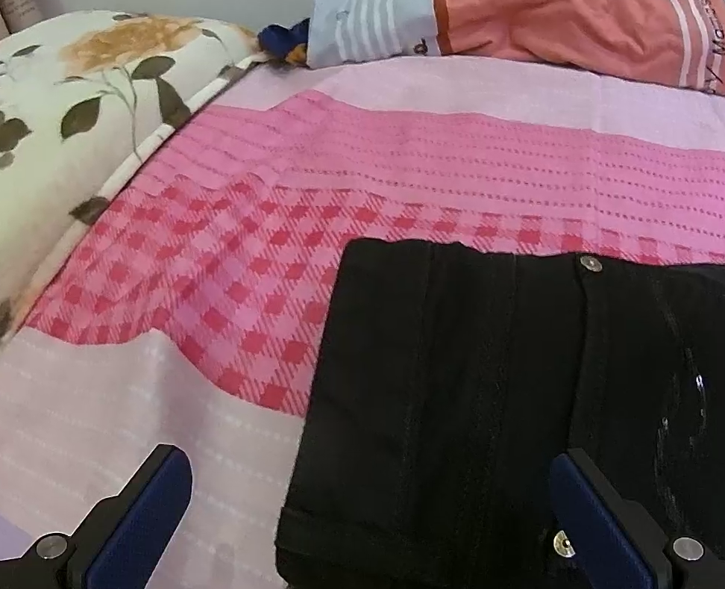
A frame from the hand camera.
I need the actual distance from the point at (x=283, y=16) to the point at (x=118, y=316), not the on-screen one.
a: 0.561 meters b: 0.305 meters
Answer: a
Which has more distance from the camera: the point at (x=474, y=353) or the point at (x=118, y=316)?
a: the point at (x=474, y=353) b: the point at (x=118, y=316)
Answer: b
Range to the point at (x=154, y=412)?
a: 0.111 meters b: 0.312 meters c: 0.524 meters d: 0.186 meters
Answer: d
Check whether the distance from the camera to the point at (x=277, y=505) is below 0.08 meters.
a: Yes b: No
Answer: b
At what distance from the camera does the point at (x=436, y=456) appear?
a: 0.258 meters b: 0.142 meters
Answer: b
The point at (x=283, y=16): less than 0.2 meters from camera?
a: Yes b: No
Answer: b
